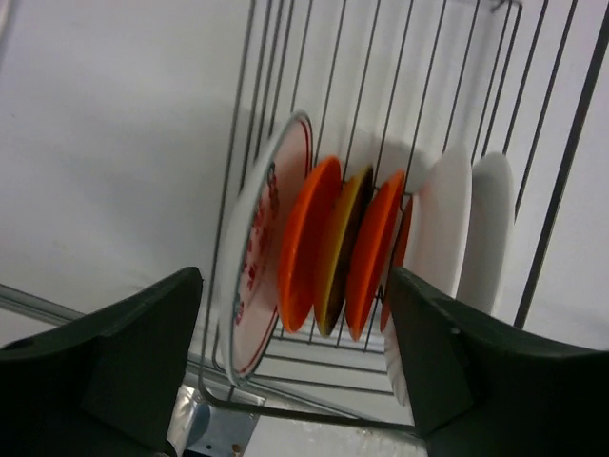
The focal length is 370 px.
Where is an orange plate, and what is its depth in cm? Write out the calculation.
Location: (371, 249)
Edge pixels: (349, 328), (392, 176)
Span in the image = sqrt((392 - 349)**2 + (328 - 176)**2) = 158 px
True span ~ 11.2 cm
Depth = focal length * true span / span in the image = 370 * 11.2 / 158 = 26.2 cm
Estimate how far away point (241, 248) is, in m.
0.184
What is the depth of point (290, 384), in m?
0.415
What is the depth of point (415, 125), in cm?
36.6
